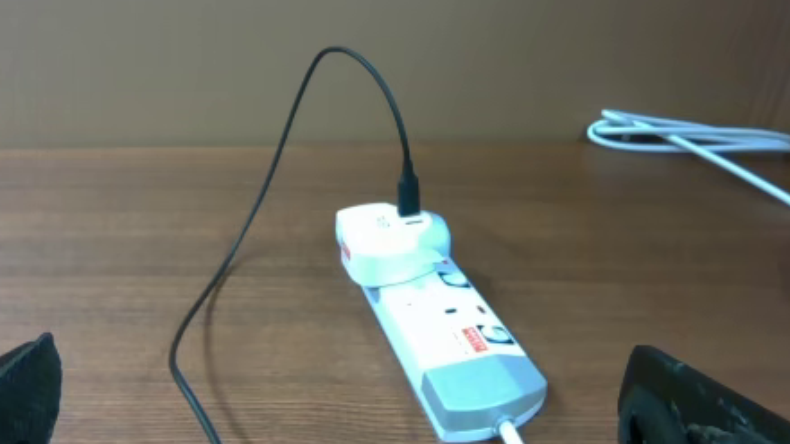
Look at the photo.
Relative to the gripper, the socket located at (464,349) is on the right.
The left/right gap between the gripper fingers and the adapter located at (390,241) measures 3 cm right.
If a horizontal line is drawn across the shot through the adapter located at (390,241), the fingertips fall below it.
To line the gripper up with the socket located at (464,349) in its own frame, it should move 7 cm right and 16 cm down.
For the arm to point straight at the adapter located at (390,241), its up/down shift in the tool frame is 13 cm down.
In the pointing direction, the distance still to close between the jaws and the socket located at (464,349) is 18 cm.
